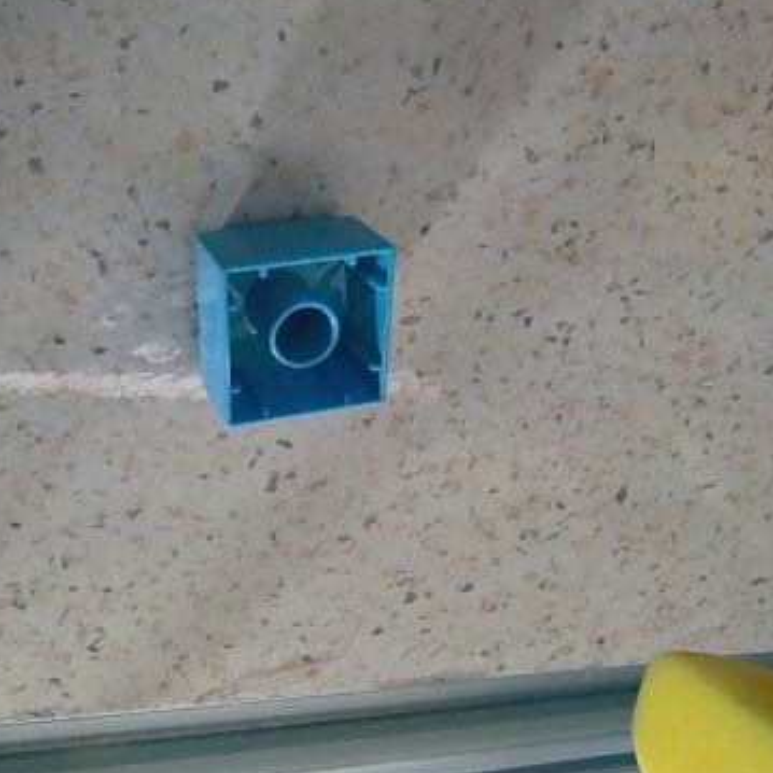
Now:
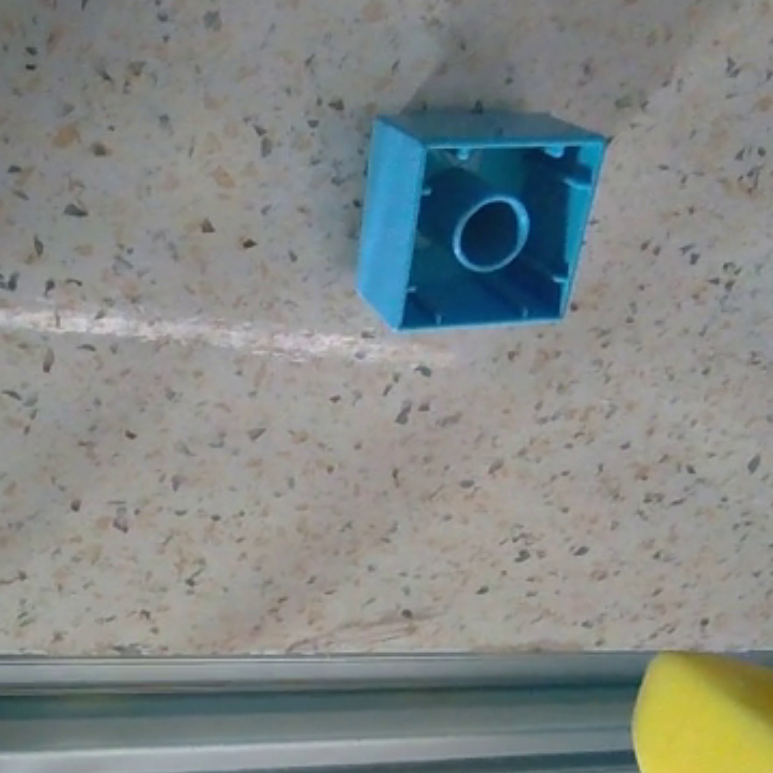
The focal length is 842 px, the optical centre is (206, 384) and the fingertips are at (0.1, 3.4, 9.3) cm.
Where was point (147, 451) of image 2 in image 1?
[33, 537]
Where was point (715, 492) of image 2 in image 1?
[588, 523]
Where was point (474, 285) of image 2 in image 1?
[299, 379]
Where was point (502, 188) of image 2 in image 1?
[314, 290]
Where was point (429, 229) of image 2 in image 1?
[258, 328]
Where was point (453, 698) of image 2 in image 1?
[372, 728]
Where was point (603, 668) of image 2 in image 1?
[513, 689]
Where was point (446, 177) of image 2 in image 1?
[260, 287]
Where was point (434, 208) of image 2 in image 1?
[255, 314]
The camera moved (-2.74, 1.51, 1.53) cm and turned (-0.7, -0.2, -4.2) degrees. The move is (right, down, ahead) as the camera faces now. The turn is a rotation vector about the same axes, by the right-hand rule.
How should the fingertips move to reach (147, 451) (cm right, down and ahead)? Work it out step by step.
Same point in image 1: (33, 537)
Lens distortion: small
Without the rotation = (33, 537) rotated by (0.7, 0.2, 4.2) degrees = (26, 513)
Parallax in x = 26 - 147 = -121 px
Pixels from centre = 26 - 206 = -180 px
Depth = (focal length × move right - pixels from centre × move ahead) / parallax = (842 × (-2.74) - (-180) × 1.53) / (-121) = (-2307.08 - (-275.4)) / (-121) = -2031.68 / (-121) = 16.8 cm
Right of the camera = (x - centre x) × depth / focal length = (147 - 206) × 16.8 / 842 = -1.2 cm
Down from the camera = (y - centre y) × depth / focal length = (451 - 384) × 16.8 / 842 = 1.3 cm
From the fingertips = (right, down, depth) - fingertips = (-1.2, 1.3, 16.8) - (0.1, 3.4, 9.3) = (-1.3, -2.1, 7.5) cm
Between the fingers? no
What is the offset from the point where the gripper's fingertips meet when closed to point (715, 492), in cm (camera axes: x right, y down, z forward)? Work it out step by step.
Same point in image 1: (588, 523)
Lens distortion: small
Without the rotation = (588, 523) rotated by (0.7, 0.2, 4.2) degrees = (580, 540)
Parallax in x = 580 - 715 = -135 px
Pixels from centre = 580 - 206 = 374 px
Depth = (focal length × move right - pixels from centre × move ahead) / parallax = (842 × (-2.74) - 374 × 1.53) / (-135) = (-2307.08 - 572.22) / (-135) = -2879.3 / (-135) = 21.3 cm
Right of the camera ≈ 13.1 cm
Down from the camera ≈ 2.8 cm
From the fingertips = (right, down, depth) - fingertips = (13.1, 2.8, 21.3) - (0.1, 3.4, 9.3) = (13.0, -0.6, 12.0) cm
Between the fingers? no
